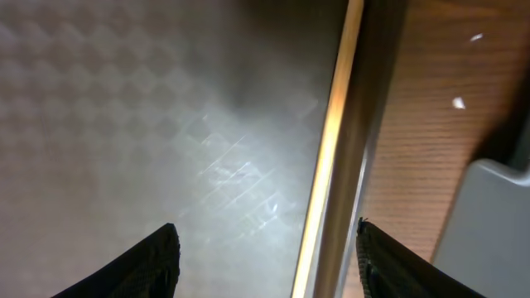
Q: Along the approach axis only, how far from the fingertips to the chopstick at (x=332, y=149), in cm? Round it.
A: That'd be 6 centimetres.
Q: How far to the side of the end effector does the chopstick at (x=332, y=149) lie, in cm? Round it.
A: Estimate: 4 centimetres to the right.
